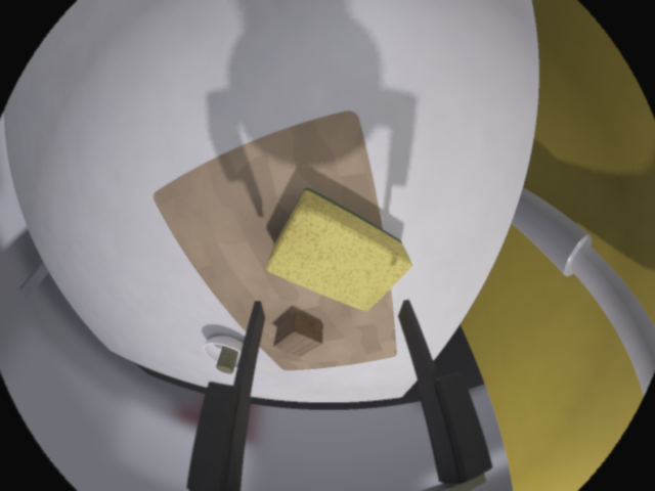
depth at the surface at <396, 73>:
4.8 inches
far object the cylinder at <227, 360> vs the sponge at <338, 253>:
the cylinder
the block at <299, 335> depth (from camera):
9.4 inches
the surface at <132, 132> depth:
5.2 inches
the surface at <448, 183> depth value:
6.7 inches
the surface at <211, 39> distance from viewpoint:
3.9 inches
d(the block at <299, 335>, the cylinder at <227, 360>):
6.0 inches
far object the surface at <406, 235> vs the surface at <304, 35>:
the surface at <406, 235>
